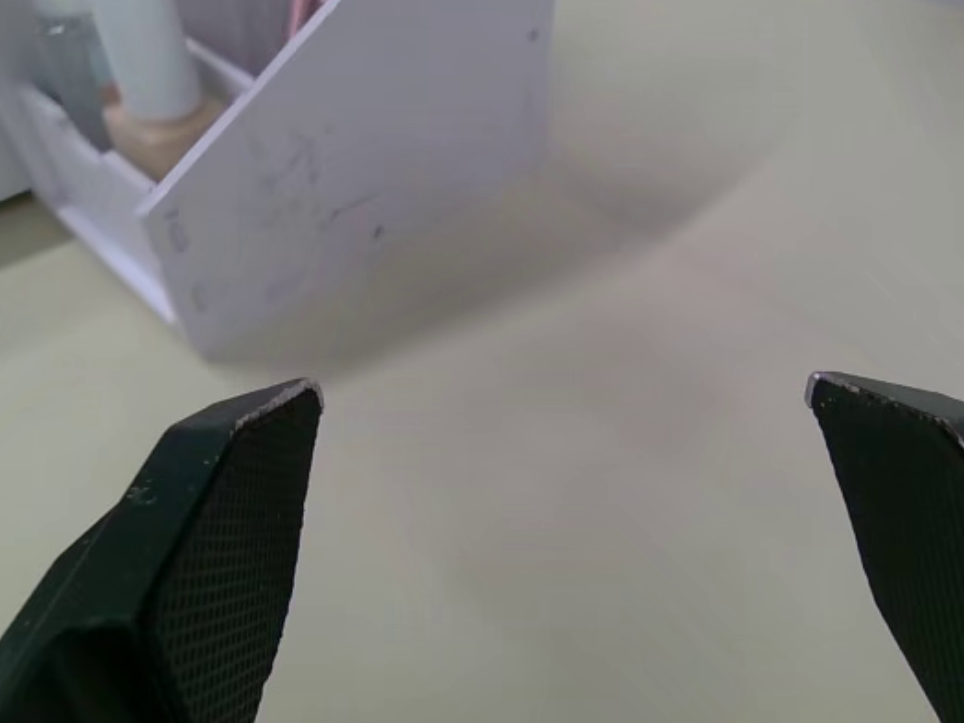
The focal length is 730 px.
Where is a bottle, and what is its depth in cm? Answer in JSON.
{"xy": [164, 111], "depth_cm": 23.0}
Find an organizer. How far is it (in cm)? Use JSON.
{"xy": [324, 124], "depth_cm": 24.8}
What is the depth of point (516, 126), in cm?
33.1
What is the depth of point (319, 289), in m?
0.29
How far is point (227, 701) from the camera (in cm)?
6.7
